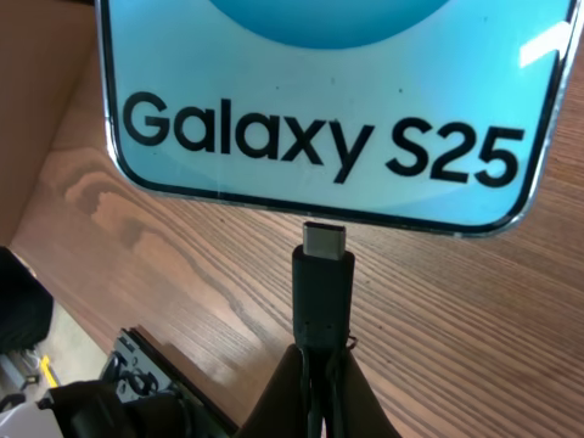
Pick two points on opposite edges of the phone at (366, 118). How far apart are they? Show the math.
True size ≈ 6.9 cm
Edge pixels: (106, 118), (556, 118)
Size in pixels = 556 − 106 = 450 px
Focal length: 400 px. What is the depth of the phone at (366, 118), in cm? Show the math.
Distance = focal length × true size ÷ size in pixels = 400 × 6.9 ÷ 450 = 6.1 cm
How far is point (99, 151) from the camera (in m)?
0.640
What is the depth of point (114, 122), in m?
0.066
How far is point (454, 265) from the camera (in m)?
0.342
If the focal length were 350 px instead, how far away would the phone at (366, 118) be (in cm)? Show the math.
Distance = focal length × true size ÷ size in pixels = 350 × 6.9 ÷ 450 = 5.4 cm
